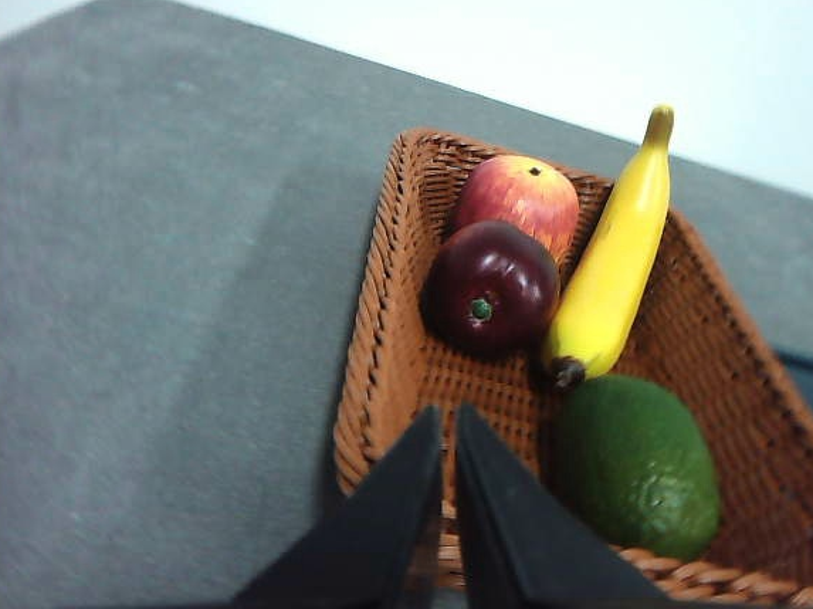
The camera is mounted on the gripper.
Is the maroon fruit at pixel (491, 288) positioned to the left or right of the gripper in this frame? right
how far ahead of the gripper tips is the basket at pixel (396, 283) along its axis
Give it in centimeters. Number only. 13.5
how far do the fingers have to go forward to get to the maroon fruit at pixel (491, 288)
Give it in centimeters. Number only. 16.7
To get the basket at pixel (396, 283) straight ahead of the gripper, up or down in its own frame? down
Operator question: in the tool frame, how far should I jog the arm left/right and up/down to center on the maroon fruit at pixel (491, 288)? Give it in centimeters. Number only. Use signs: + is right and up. 1.8, -4.0
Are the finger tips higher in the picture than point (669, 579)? yes
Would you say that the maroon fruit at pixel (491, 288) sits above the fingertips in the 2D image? yes
